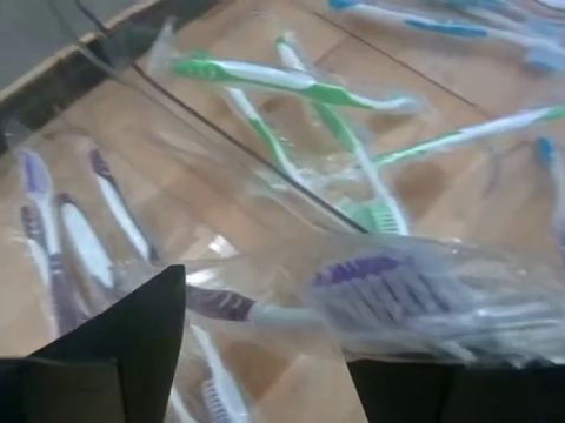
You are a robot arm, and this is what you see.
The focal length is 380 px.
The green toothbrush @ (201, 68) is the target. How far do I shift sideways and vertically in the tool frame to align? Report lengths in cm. Shift 2.4 cm left and 5.9 cm up.
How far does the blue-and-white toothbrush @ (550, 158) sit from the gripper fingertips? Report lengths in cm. Estimated at 26.9 cm.
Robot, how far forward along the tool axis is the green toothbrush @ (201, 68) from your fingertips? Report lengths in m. Estimated 0.099 m.
